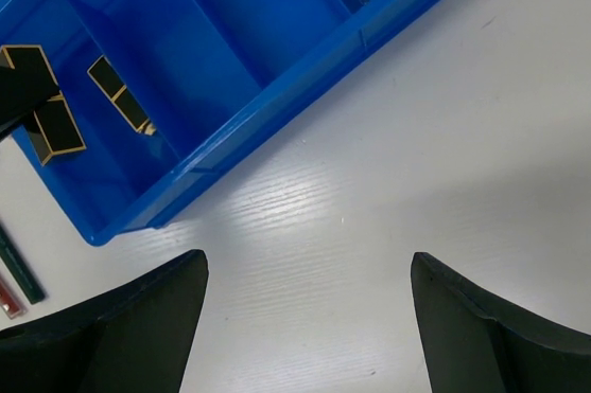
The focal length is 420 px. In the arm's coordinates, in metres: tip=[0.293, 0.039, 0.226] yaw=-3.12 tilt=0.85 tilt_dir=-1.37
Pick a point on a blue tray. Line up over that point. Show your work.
Blue tray: pixel (225, 45)
Where the gripper would land: (368, 220)
Gap right in the image ≈ -0.125 m
Gap up in the image ≈ 0.153 m
Image right, in the arm's axes = (cos(yaw), sin(yaw)) = (cos(-3.12), sin(-3.12)) = (-1.000, -0.022)
Image up, in the arm's axes = (-sin(yaw), cos(yaw)) = (0.022, -1.000)
Move = gap right · image right + gap up · image up = -0.125 · (-1.000, -0.022) + 0.153 · (0.022, -1.000) = (0.128, -0.150) m
Target = tip + move = (0.293, 0.039) + (0.128, -0.150) = (0.421, -0.111) m
Length of the move = √(0.128² + (-0.150)²) = 0.197 m
Lined up to begin with (within 0.02 m)? 0.197 ≥ 0.02, so no
